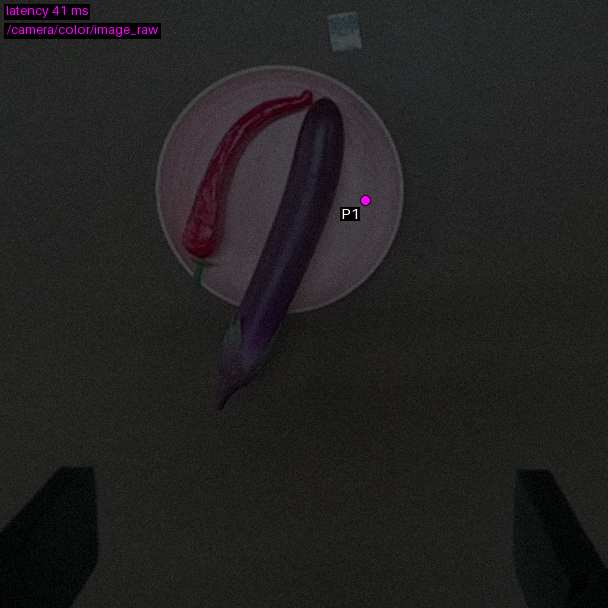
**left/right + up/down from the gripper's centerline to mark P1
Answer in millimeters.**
right 20 millimeters, then up 41 millimeters

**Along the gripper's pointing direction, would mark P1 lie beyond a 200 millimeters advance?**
yep

